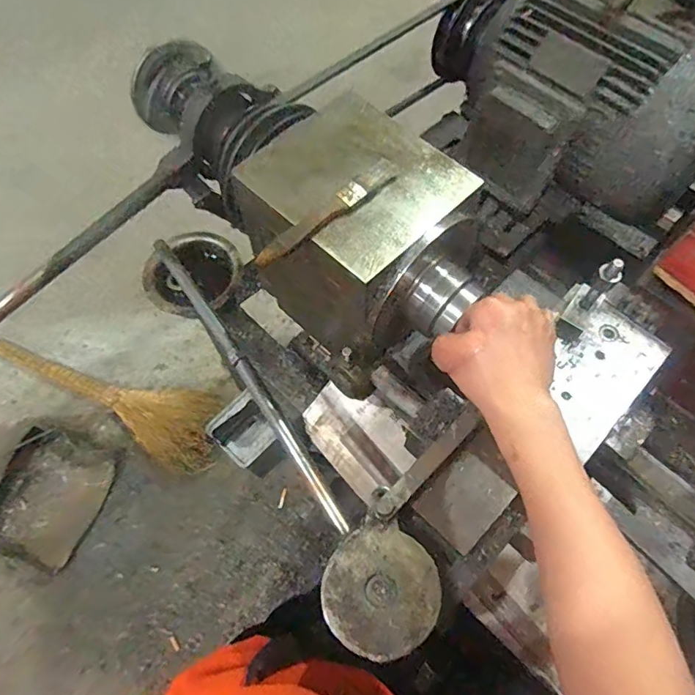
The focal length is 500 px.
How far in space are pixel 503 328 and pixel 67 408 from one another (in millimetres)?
1469

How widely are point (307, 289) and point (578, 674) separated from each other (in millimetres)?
543

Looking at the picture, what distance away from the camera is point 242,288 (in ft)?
2.369

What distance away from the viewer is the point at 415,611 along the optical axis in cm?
40.0

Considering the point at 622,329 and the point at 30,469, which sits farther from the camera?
the point at 30,469

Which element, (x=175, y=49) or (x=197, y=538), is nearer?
(x=175, y=49)

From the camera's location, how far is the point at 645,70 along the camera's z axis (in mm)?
543

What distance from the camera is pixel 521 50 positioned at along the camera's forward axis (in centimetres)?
59.6

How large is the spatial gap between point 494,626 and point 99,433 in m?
1.220

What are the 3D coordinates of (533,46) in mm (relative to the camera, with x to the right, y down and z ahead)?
(220, -354, 593)

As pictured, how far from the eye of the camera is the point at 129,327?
5.213 ft

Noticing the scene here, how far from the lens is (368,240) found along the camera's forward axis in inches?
16.46

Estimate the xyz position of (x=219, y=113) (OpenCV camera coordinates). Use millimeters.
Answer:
(-139, -254, 556)

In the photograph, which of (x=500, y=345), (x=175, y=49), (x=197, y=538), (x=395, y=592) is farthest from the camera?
(x=197, y=538)

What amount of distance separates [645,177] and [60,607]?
58.32 inches

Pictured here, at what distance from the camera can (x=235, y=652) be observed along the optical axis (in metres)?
0.538

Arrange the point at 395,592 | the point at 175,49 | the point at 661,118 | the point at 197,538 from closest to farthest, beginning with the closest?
the point at 395,592
the point at 661,118
the point at 175,49
the point at 197,538

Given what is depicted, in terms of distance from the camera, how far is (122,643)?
1168mm

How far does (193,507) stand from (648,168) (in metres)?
1.238

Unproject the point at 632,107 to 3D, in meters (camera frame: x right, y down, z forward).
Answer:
(0.313, -0.263, 0.547)

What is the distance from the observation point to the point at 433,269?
45.5 cm

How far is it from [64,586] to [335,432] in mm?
1030

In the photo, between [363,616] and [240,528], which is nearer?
[363,616]
